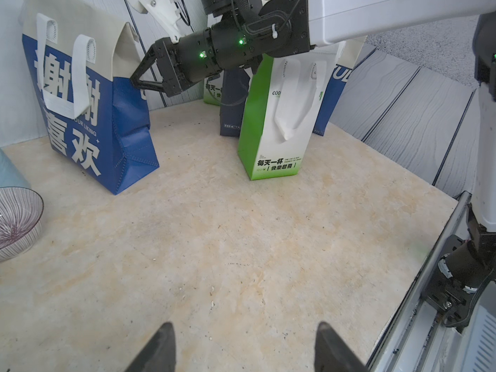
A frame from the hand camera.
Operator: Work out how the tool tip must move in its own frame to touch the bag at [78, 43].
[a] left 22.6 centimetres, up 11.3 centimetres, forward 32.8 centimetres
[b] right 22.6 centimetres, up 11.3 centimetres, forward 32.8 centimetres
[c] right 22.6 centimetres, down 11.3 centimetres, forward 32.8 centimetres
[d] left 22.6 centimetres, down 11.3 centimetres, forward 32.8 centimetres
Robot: [a] left 22.6 centimetres, up 11.3 centimetres, forward 32.8 centimetres
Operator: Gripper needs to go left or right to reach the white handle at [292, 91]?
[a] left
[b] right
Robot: [b] right
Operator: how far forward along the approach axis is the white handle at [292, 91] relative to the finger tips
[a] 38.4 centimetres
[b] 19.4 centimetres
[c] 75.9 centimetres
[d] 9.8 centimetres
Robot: [a] 38.4 centimetres
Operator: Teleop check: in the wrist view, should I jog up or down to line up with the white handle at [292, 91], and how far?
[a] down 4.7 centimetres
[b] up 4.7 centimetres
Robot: [b] up 4.7 centimetres
